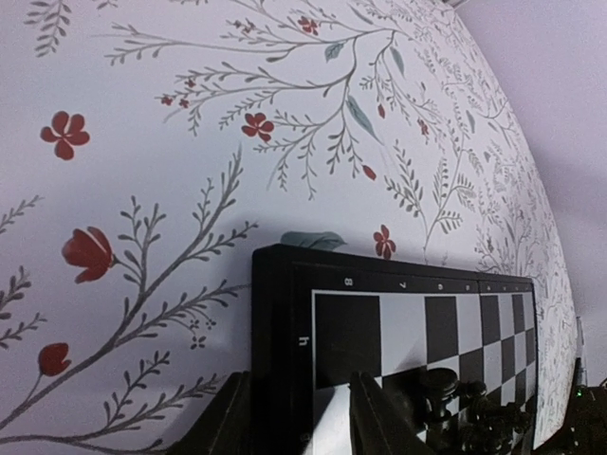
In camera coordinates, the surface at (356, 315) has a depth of 11.2 cm.
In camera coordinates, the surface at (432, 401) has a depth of 12.0 cm.
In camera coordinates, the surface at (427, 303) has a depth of 13.7 cm.
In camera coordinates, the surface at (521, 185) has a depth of 35.4 cm.
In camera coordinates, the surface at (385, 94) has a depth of 19.4 cm.
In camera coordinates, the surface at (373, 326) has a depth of 11.5 cm.
